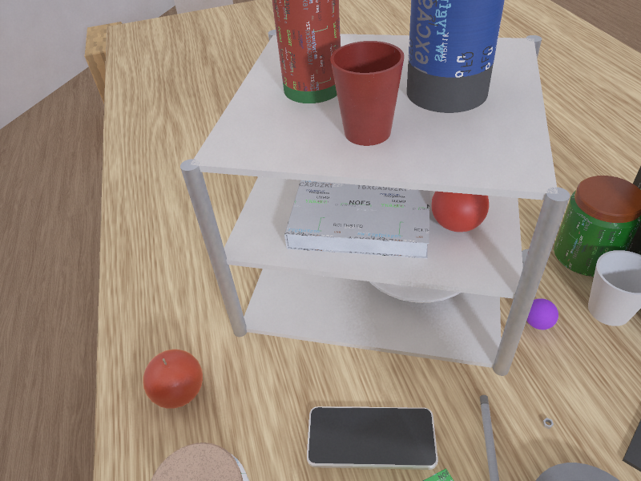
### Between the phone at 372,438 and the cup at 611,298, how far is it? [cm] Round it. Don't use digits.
thirty-four centimetres

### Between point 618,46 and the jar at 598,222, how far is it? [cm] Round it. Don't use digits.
seventy-seven centimetres

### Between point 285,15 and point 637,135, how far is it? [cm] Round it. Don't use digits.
seventy-six centimetres

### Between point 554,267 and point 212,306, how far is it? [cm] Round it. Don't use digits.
forty-nine centimetres

